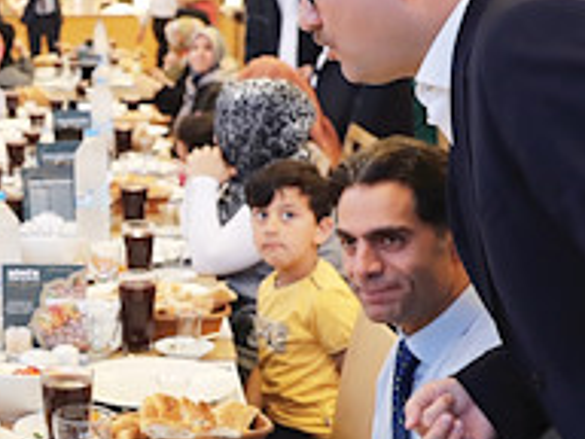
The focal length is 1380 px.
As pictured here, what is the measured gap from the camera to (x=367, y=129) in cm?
521

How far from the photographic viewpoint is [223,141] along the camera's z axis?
4.00 meters

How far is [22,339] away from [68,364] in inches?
11.8

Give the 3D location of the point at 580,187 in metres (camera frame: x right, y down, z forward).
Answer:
(0.28, -0.03, 1.43)

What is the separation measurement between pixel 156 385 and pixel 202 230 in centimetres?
110

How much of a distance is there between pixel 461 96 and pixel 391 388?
79cm

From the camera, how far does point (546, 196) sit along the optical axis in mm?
1483

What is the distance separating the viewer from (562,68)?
1.46m

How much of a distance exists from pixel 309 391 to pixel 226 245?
527 millimetres

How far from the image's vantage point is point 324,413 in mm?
3329

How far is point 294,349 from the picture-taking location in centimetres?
338

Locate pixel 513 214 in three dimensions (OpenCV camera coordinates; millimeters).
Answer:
(233, -3, 1558)

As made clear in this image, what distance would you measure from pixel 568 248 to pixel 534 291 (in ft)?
0.19

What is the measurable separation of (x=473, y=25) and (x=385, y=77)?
6.5 inches

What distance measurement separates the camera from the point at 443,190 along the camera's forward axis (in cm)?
234

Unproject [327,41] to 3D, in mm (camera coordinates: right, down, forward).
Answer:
(42, -238, 1922)

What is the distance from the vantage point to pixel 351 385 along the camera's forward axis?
283cm

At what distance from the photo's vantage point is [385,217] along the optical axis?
2.34 meters
